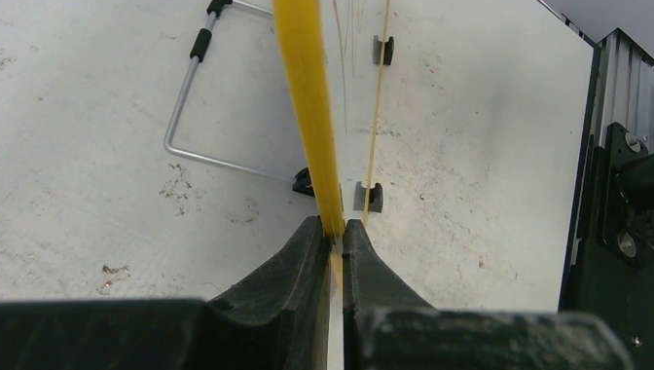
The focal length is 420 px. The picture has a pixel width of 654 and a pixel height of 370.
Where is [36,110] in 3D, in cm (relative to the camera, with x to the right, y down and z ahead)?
(-18.9, -4.9, 28.2)

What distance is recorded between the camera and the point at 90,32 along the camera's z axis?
1.031 ft

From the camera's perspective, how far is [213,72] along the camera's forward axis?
34.1 cm

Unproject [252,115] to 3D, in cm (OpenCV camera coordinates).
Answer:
(-5.9, -5.6, 34.1)

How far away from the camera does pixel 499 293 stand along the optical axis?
375 millimetres

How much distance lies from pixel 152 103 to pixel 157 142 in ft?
0.10

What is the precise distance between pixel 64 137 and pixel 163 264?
105mm

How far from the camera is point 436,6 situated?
0.49 m

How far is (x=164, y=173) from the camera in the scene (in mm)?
299

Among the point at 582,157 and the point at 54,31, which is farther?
the point at 582,157

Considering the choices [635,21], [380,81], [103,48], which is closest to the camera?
[103,48]

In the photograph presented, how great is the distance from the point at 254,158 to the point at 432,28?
0.27m

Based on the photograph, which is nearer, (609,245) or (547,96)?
(609,245)

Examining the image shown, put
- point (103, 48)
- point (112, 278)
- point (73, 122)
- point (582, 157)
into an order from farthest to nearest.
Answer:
point (582, 157) > point (103, 48) > point (73, 122) > point (112, 278)

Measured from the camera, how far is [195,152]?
0.31m

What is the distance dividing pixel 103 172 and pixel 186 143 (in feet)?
0.19

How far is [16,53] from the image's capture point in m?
0.29

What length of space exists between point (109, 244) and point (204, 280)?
6.3cm

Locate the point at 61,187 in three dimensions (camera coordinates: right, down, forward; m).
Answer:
(-0.166, 0.001, 0.272)

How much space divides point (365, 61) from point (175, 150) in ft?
0.65

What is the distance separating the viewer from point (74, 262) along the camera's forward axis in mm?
260

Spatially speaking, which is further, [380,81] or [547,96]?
[547,96]

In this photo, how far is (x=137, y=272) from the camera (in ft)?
0.89
